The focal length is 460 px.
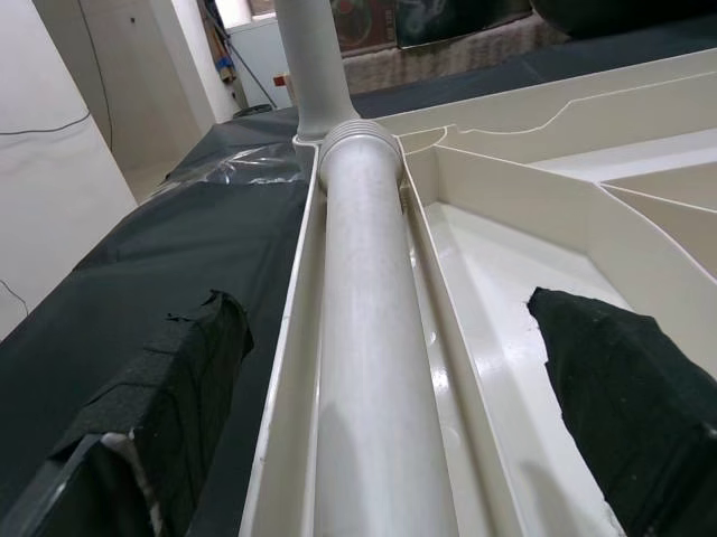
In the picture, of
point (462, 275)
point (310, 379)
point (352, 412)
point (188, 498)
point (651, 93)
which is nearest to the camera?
point (188, 498)

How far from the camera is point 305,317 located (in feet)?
0.568

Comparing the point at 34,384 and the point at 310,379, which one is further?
the point at 34,384

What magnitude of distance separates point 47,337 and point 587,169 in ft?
1.083

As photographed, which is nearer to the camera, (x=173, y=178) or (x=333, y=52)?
(x=333, y=52)

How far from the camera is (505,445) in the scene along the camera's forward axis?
13.7 cm

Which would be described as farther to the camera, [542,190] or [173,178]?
[173,178]

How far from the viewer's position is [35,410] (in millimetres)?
202

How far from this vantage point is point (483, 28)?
898 millimetres

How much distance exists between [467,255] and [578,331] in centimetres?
14.5

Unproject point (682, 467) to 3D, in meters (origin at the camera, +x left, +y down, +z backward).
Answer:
(-0.042, 0.025, -0.061)

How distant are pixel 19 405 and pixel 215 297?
0.583 ft

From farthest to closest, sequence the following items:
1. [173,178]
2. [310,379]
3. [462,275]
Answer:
[173,178], [462,275], [310,379]

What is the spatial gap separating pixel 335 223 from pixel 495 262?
79mm

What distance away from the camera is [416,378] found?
4.99 inches

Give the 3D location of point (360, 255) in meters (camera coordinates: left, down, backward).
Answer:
(0.003, -0.008, -0.174)

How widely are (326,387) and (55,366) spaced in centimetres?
17.4

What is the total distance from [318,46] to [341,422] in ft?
0.869

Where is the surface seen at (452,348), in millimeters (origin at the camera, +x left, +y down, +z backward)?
(-30, 26, -166)

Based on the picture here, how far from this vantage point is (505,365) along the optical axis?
16.4 cm

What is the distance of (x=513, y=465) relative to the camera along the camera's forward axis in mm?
131

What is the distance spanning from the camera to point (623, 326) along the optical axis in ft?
0.242

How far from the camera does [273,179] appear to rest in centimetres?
37.5
